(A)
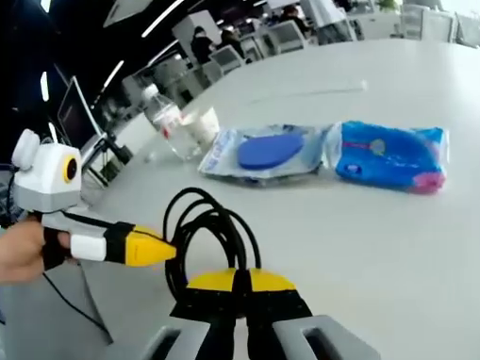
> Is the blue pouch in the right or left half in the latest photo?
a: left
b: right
b
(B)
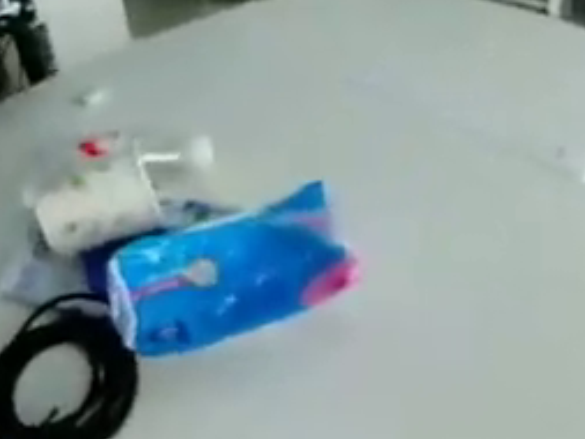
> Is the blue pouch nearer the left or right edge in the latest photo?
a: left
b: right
a
